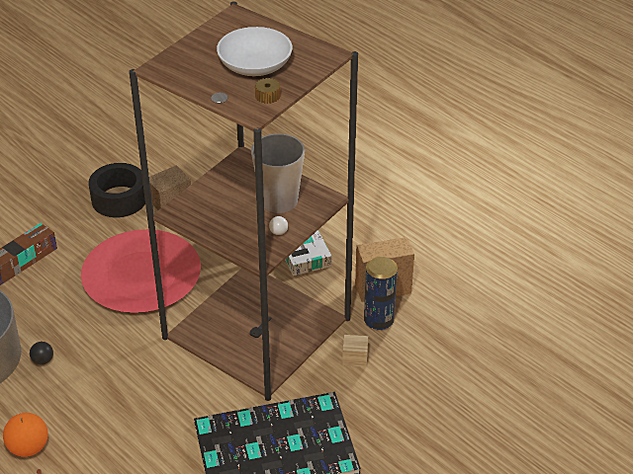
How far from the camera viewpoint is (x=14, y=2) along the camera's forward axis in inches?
113.91

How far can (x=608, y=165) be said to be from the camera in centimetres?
244.7

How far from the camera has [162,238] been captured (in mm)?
2265

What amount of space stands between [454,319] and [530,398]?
0.690 ft

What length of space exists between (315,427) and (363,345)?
17.6 cm

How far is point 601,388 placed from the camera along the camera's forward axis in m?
2.018

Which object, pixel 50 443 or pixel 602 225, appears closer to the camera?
pixel 50 443

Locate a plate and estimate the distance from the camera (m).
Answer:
(132, 273), 2.212 m

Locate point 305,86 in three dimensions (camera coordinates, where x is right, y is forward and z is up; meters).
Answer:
(-0.016, 1.696, 0.210)

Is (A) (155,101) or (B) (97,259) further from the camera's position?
(A) (155,101)

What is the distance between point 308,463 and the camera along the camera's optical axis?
6.199 feet

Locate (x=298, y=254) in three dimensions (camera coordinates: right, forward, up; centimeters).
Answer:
(-3.3, 221.4, -3.2)

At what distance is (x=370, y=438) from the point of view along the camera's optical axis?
1941mm

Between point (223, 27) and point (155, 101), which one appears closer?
point (223, 27)

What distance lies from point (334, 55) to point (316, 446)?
615mm

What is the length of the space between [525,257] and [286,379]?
530mm

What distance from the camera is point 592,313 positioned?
7.036 feet

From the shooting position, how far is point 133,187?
232.2cm
